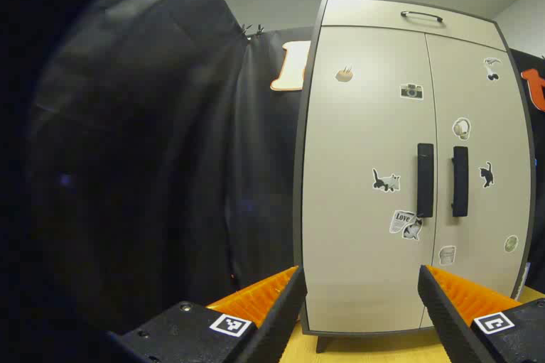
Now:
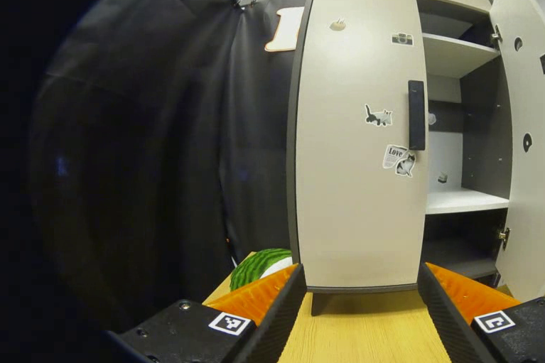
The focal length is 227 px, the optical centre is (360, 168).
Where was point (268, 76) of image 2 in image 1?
[275, 116]
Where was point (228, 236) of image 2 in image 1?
[233, 273]
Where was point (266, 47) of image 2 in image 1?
[272, 86]
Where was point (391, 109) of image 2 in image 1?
[399, 173]
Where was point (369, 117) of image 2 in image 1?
[377, 182]
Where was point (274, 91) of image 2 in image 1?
[280, 131]
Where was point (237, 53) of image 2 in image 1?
[243, 89]
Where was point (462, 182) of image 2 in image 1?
hidden
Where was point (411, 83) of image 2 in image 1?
[420, 146]
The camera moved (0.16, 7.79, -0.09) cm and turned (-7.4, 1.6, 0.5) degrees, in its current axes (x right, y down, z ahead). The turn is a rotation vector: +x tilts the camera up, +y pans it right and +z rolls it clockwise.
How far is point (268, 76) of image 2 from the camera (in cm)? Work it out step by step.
Same point in image 1: (275, 116)
Lens distortion: too large to triangulate
Depth ≈ 77.4 cm
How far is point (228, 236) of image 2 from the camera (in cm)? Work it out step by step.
Same point in image 1: (233, 273)
Lens distortion: too large to triangulate
Depth ≈ 82.8 cm
